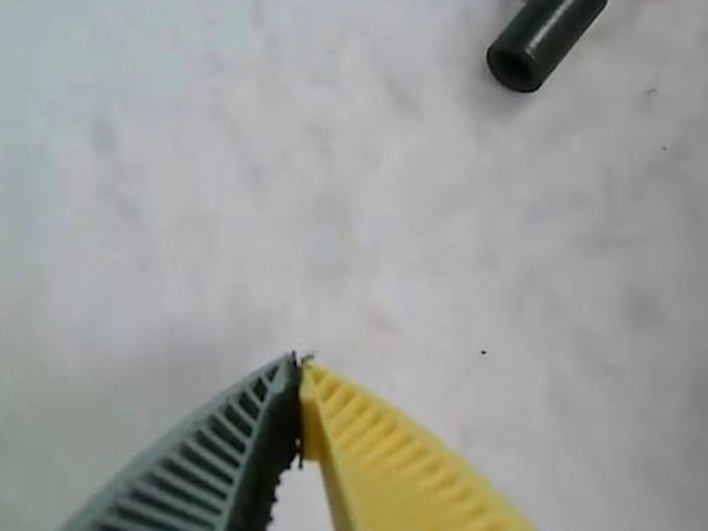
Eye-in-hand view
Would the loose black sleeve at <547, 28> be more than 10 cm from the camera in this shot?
Yes
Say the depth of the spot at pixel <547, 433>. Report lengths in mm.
It's 152 mm away.
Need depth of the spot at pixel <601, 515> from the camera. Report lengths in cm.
The spot at pixel <601, 515> sits about 14.7 cm away.
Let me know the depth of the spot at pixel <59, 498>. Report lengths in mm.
It's 147 mm away.
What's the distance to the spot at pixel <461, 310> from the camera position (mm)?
Around 161 mm.
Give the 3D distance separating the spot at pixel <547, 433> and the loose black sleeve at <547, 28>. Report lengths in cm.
Looks like 10.5 cm.
